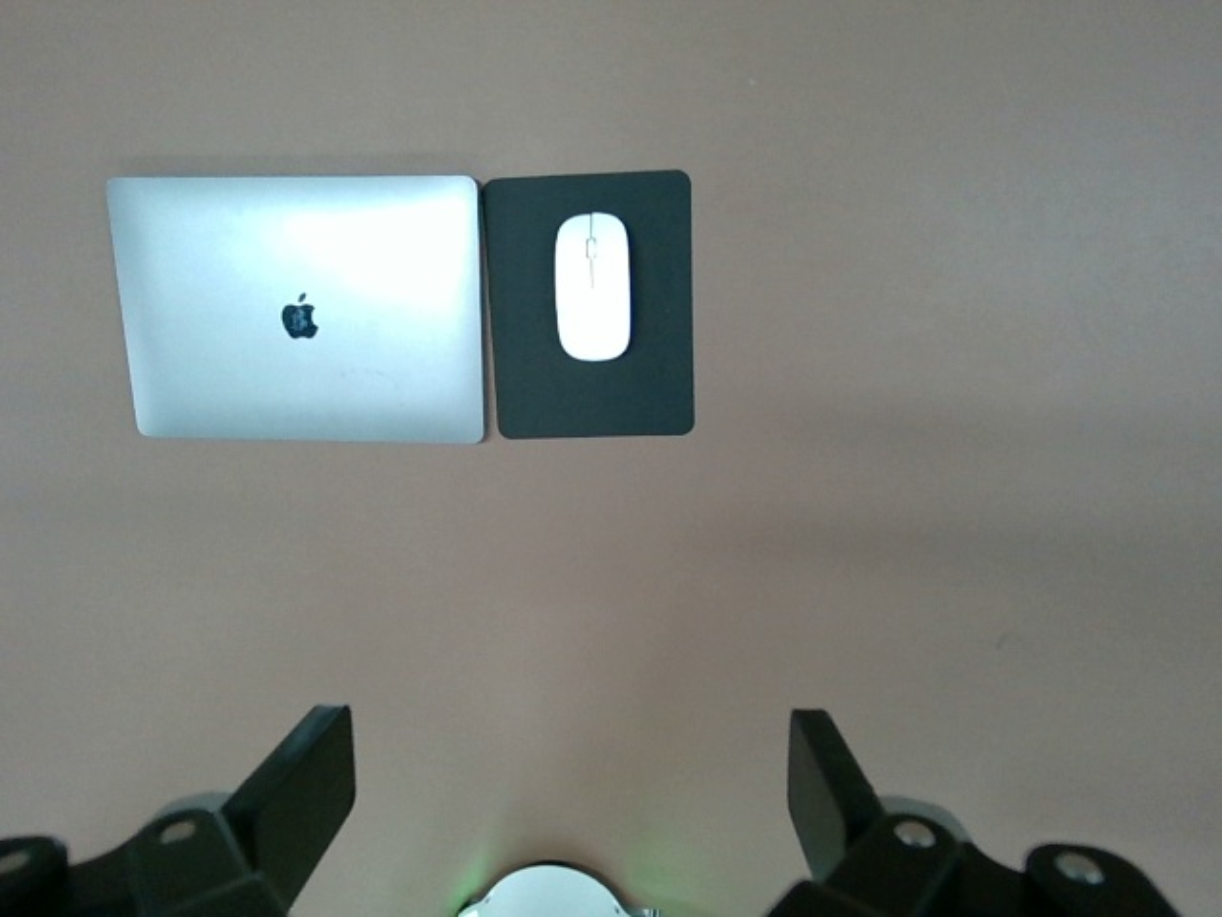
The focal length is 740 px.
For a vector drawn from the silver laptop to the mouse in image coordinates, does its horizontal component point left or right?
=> Right
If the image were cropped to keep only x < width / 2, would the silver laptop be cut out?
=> No
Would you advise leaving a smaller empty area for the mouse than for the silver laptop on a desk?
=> Yes
